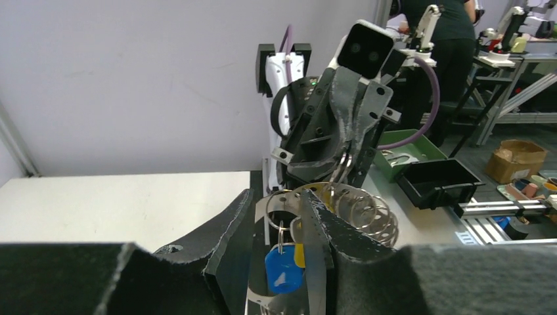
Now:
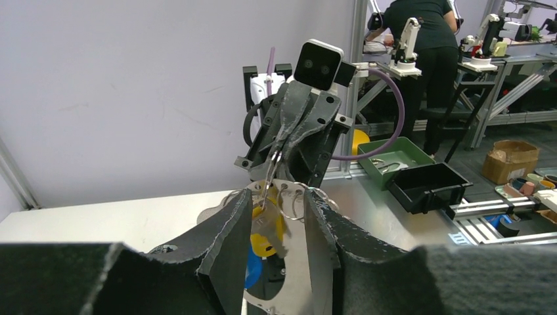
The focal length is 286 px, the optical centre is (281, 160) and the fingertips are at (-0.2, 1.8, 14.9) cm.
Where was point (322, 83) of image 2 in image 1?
[369, 70]
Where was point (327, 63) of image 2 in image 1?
[377, 49]
